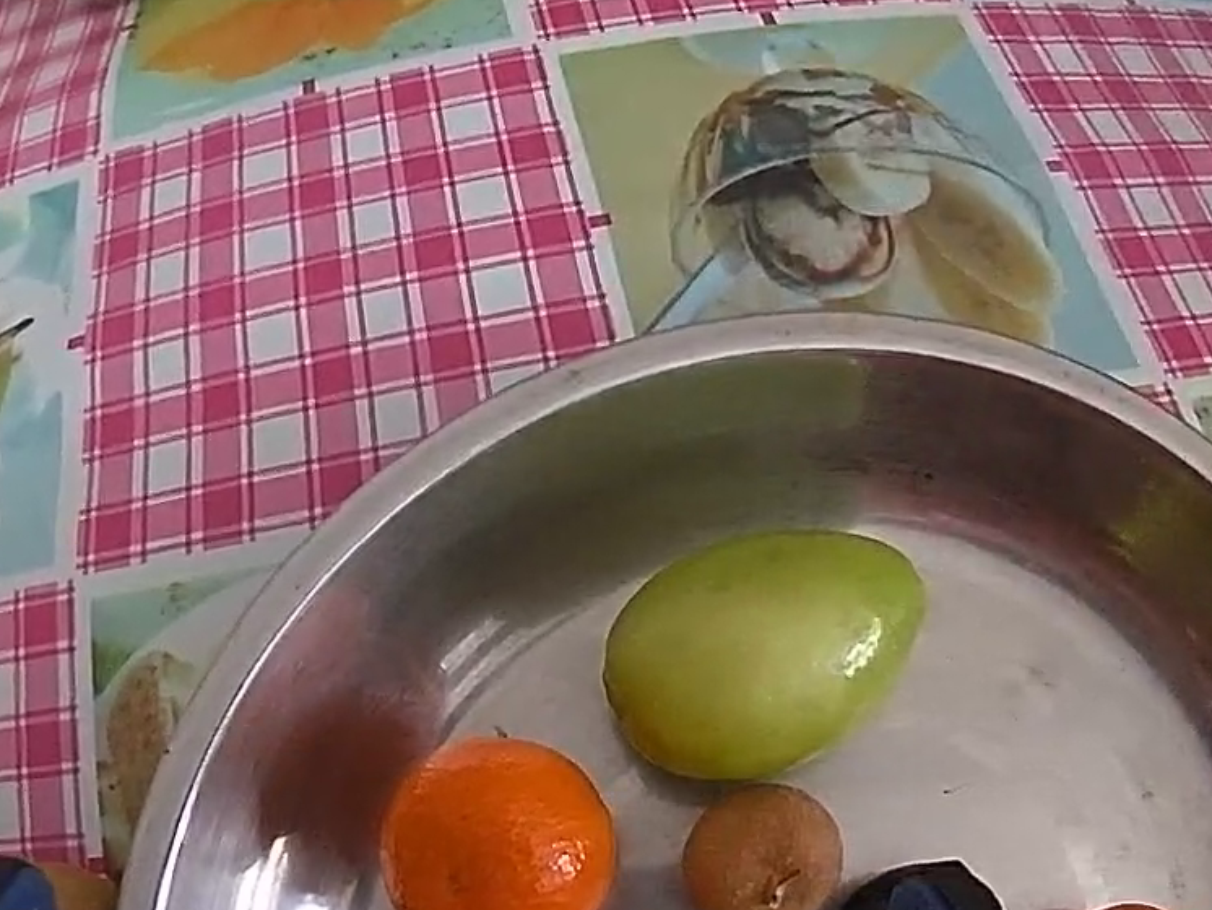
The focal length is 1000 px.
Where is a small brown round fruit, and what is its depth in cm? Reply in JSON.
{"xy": [766, 852], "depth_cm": 14.7}
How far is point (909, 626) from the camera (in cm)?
15.0
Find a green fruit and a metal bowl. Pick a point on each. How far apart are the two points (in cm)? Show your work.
Green fruit: pixel (748, 655), depth ≈ 14.7 cm
Metal bowl: pixel (1144, 699), depth ≈ 15.9 cm
Gap in the image plane ≈ 8.9 cm
Depth gap = 15.9 - 14.7 = 1.2 cm
Straight-line distance = sqrt(gap in the image plane^2 + depth gap^2) = sqrt(8.9^2 + 1.2^2) = 9.0 cm
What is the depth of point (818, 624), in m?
0.147
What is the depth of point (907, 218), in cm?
20.5
